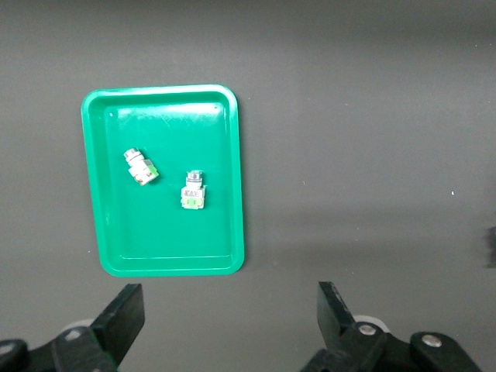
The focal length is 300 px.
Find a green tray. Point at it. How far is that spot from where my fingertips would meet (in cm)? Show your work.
Where the fingertips would meet: at (231, 302), depth ≈ 16.4 cm
Green tray: at (183, 128), depth ≈ 52.9 cm
Forward = object depth - fingertip depth = 52.9 - 16.4 = 36.5 cm
Right of the fingertips ≈ -10.8 cm
Down from the fingertips ≈ -17.0 cm
Total distance = sqrt(forward^2 + right^2 + down^2) = sqrt(36.5^2 + (-10.8)^2 + (-17.0)^2) = 41.7 cm
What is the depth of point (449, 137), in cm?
51.8
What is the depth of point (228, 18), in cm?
49.7
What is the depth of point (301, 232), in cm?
55.4
